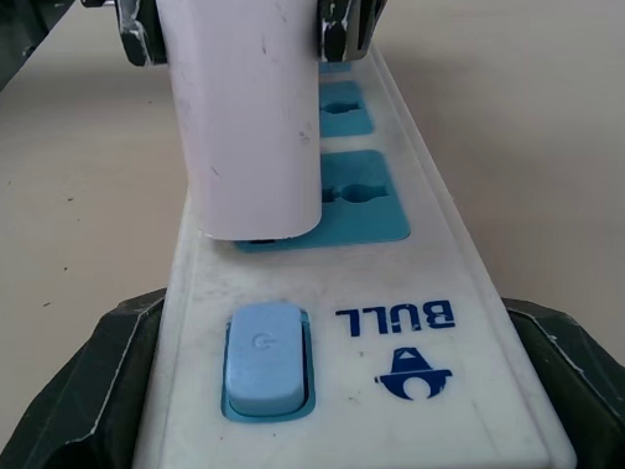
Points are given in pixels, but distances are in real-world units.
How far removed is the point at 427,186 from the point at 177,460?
0.07 metres

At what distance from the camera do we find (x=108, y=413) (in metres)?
0.06

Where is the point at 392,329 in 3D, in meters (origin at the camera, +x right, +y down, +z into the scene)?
(0.012, 0.015, 0.075)

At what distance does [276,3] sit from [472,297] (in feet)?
0.17

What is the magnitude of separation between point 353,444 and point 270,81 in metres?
0.05

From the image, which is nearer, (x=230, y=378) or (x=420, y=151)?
(x=230, y=378)

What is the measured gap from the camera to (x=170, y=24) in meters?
0.07

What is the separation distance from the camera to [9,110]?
223 mm

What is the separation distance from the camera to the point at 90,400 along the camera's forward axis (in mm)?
60

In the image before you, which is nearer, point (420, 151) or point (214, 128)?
point (214, 128)

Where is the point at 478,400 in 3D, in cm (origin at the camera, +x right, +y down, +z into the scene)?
(2.2, 2.2, 6.6)

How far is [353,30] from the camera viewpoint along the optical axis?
0.07 m

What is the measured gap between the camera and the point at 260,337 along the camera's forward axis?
71 millimetres

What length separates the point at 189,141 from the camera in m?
0.08

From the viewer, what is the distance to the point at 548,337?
0.07 m

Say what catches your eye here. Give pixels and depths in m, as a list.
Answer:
- power strip [391,370]: 0.070 m
